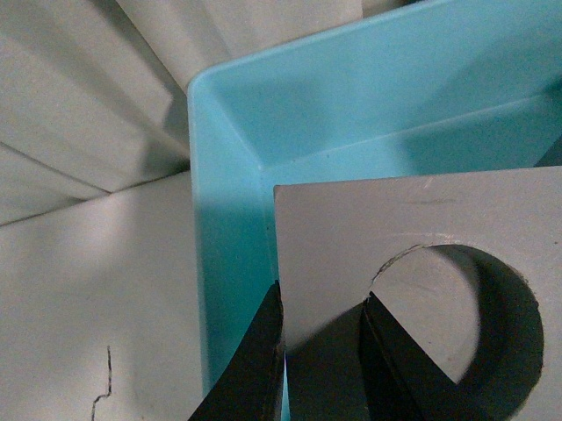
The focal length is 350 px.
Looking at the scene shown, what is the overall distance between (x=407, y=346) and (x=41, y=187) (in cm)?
31.9

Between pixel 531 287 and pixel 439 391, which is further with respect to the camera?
pixel 531 287

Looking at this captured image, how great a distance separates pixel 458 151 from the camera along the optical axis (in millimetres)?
256

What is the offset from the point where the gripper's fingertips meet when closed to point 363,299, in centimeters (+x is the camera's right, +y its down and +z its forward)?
(1.2, 0.0, -1.2)

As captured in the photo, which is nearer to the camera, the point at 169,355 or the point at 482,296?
the point at 482,296

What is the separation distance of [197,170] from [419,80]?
0.152 meters

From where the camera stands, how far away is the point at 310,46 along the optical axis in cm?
18.7

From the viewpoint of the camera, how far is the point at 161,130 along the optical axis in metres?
0.249

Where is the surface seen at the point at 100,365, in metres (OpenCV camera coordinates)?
(-0.136, 0.113, 0.262)

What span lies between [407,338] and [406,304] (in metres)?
0.031

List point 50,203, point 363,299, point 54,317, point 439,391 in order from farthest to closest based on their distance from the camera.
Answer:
1. point 50,203
2. point 54,317
3. point 363,299
4. point 439,391

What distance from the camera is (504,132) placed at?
0.254 m

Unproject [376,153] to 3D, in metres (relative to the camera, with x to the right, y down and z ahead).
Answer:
(0.073, -0.047, 0.268)

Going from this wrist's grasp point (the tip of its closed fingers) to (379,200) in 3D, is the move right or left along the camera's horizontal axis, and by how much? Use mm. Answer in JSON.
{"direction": "right", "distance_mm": 19}

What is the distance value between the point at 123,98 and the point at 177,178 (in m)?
0.104

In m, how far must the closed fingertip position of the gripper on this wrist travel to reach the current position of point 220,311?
0.067

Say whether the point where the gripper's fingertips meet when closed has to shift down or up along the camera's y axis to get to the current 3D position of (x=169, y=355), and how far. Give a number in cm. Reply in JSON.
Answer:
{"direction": "down", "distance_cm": 8.0}

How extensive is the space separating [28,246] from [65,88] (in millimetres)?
197

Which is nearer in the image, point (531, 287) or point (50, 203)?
point (531, 287)

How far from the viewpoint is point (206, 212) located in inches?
6.74

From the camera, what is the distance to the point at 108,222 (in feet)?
1.017

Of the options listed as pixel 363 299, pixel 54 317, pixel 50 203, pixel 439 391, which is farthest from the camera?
pixel 50 203

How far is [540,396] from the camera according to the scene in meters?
0.092

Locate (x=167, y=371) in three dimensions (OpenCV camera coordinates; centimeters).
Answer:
(-8.1, 11.1, 24.8)

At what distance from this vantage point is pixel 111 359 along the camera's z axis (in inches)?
10.31

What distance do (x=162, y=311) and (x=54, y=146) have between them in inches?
5.49

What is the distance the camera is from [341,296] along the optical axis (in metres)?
0.090
